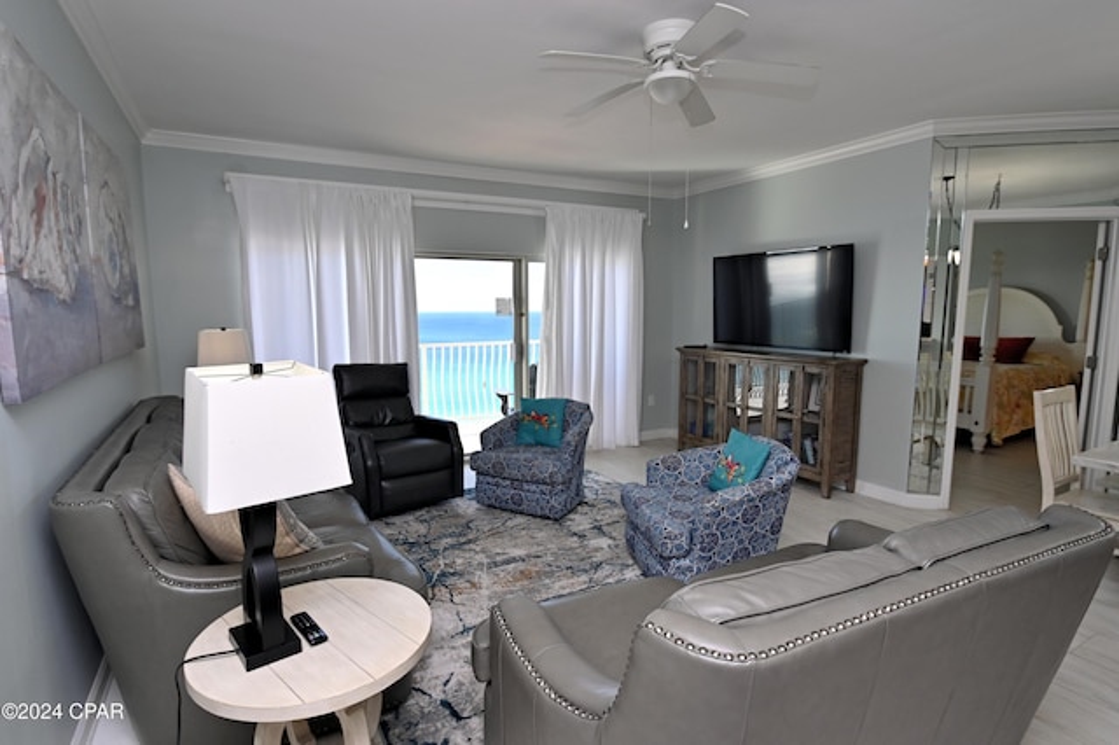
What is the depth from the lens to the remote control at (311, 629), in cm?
147.0
